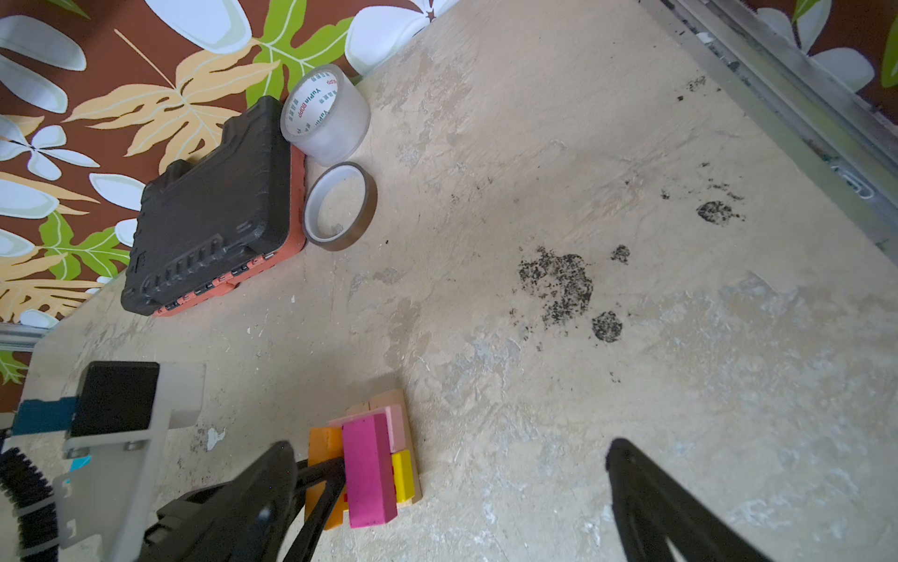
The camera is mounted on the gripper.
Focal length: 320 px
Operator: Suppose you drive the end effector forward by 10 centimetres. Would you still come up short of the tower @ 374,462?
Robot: No
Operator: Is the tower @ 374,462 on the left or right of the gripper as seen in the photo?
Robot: Left
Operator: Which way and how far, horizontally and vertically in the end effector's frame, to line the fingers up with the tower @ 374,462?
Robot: 4.7 centimetres to the left, 10.7 centimetres down
